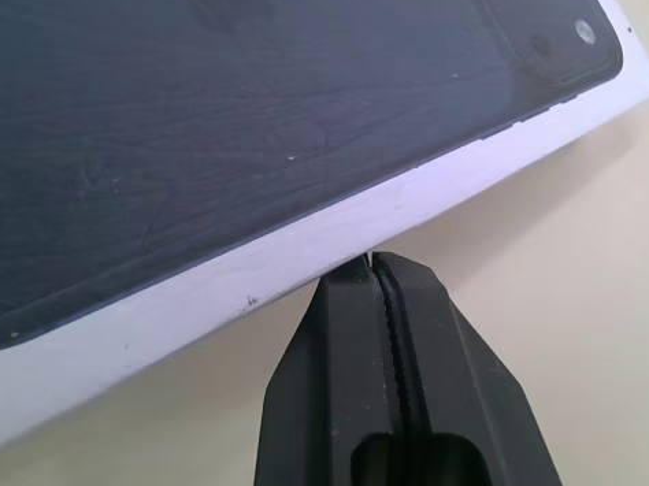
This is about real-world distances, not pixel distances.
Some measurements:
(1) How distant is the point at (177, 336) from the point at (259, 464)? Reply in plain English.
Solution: The real-world distance between the point at (259, 464) and the point at (177, 336) is approximately 2.1 centimeters.
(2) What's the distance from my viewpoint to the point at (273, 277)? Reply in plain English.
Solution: The point at (273, 277) is at a depth of 8.0 centimeters.
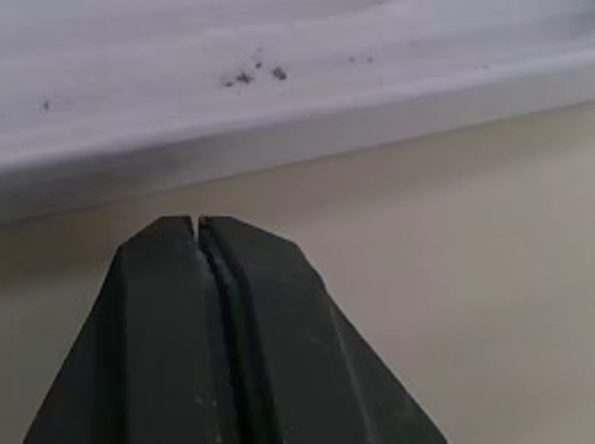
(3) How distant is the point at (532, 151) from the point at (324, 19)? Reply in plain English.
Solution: The real-world distance between the point at (324, 19) and the point at (532, 151) is approximately 4.5 centimeters.
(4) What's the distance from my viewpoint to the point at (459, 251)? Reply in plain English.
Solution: The point at (459, 251) is at a depth of 13.2 centimeters.
